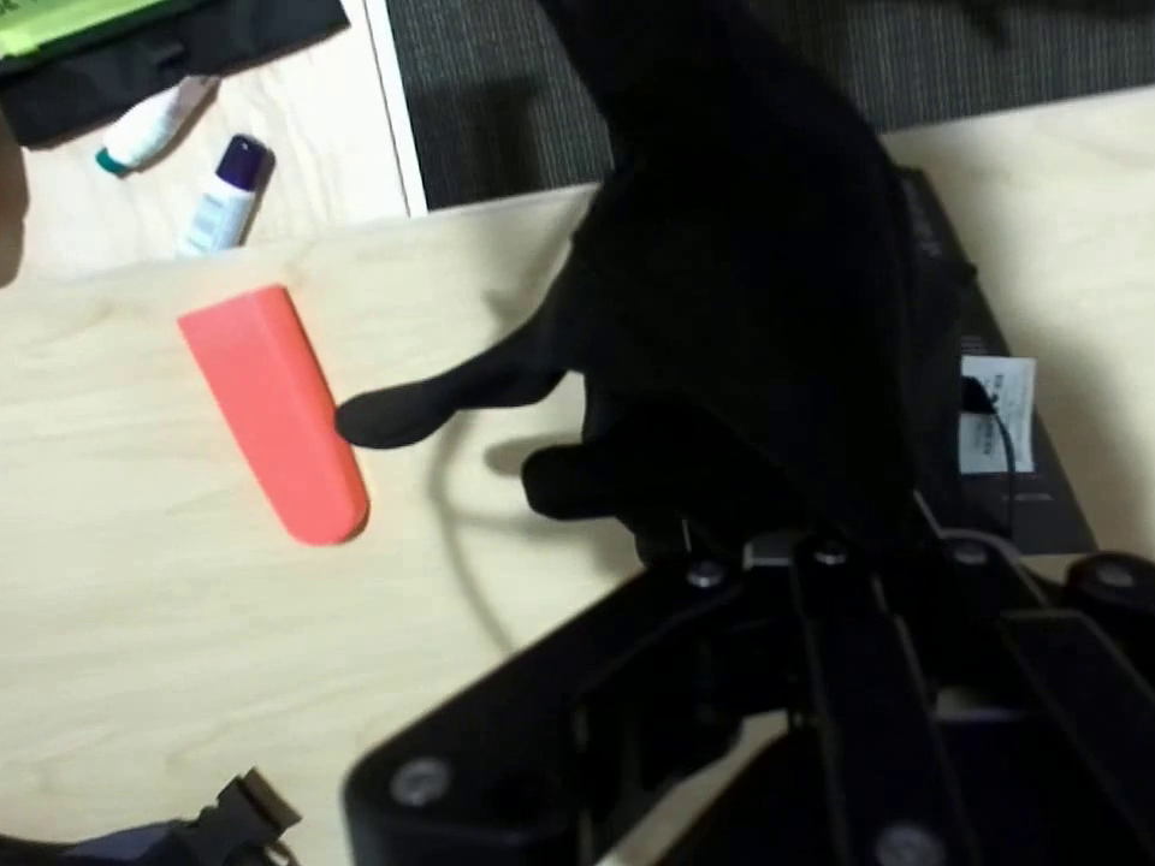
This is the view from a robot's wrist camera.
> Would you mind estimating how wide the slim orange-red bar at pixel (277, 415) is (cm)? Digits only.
4.2
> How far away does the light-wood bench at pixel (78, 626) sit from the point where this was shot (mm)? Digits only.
406
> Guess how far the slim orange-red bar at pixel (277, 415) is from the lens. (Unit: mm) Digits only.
354
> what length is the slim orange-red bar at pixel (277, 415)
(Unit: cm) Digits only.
10.7
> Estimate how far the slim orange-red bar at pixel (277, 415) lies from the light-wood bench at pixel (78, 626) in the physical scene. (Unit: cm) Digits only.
15.9
